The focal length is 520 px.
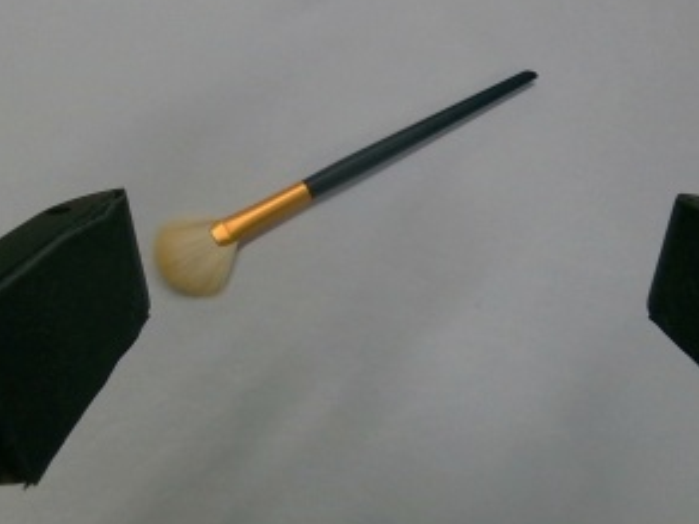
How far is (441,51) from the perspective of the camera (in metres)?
0.215

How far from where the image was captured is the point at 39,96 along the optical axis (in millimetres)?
194

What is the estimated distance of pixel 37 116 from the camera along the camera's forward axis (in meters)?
0.191

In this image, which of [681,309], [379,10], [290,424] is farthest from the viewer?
[379,10]

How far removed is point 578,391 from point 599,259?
49 mm

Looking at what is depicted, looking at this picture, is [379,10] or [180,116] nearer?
[180,116]

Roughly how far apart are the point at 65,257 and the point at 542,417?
14.3 centimetres

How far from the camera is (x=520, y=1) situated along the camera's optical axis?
0.753 feet

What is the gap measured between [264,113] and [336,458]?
0.125 m

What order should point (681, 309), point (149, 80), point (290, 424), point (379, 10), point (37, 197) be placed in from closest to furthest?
point (681, 309)
point (290, 424)
point (37, 197)
point (149, 80)
point (379, 10)

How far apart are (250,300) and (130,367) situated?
0.041 m

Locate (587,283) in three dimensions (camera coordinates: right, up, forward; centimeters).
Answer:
(8.4, -0.8, 18.0)

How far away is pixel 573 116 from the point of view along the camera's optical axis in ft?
0.679

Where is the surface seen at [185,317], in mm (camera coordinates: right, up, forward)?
(-52, -17, 167)

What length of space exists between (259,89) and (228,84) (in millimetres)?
12

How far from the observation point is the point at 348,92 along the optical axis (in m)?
0.204

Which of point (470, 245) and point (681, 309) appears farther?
point (470, 245)

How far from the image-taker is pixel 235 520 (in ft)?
0.478

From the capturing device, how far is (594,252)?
185mm

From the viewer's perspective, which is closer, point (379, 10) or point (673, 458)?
point (673, 458)

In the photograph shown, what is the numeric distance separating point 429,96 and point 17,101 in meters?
0.154

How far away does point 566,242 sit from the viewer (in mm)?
185

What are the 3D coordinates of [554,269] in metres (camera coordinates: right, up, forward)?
(0.073, -0.003, 0.181)
